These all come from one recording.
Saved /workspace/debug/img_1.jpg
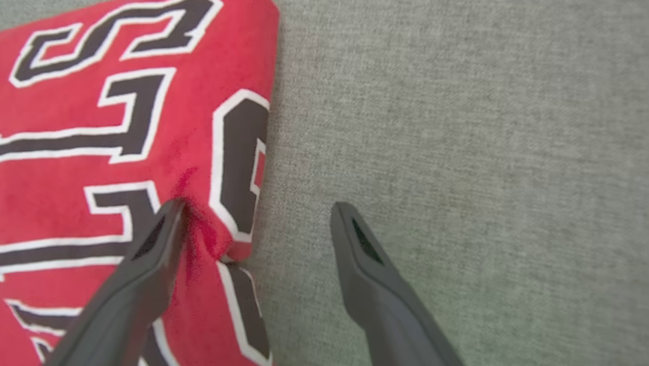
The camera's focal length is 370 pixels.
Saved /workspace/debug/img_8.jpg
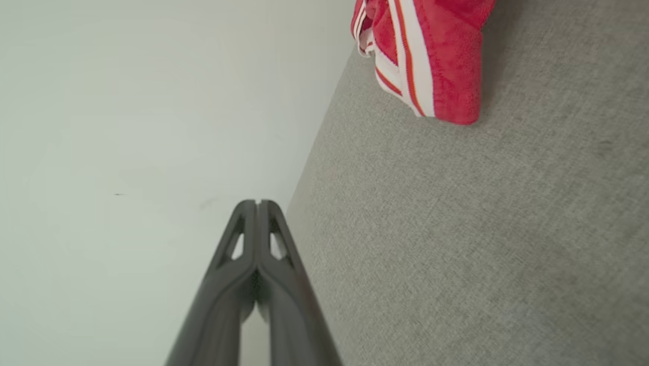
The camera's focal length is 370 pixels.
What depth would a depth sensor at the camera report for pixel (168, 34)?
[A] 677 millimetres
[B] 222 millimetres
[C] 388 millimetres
C
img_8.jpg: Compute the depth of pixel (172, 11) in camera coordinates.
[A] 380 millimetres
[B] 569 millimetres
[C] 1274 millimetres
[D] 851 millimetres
A
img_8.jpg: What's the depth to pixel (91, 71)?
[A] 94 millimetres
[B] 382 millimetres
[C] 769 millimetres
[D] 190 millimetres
B
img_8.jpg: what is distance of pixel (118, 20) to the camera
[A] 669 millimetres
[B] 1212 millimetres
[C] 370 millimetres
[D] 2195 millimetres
C
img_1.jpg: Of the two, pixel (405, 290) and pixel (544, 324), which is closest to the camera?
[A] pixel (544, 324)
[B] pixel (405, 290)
B
